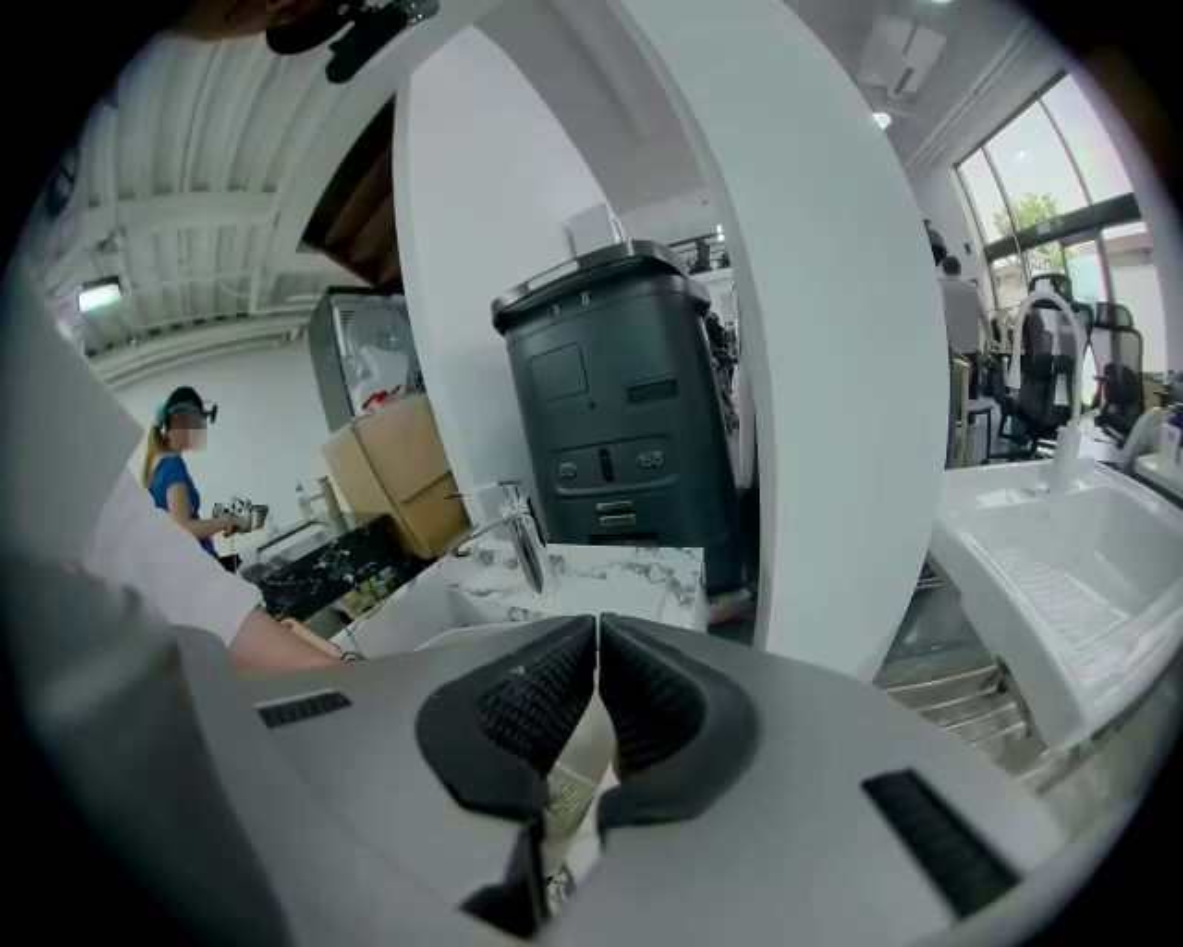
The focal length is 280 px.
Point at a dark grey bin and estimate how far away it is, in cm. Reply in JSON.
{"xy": [620, 409], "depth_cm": 65.5}
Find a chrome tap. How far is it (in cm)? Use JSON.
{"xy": [522, 546], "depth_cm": 36.7}
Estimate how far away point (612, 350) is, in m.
0.62
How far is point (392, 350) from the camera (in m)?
1.37
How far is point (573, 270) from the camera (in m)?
0.53
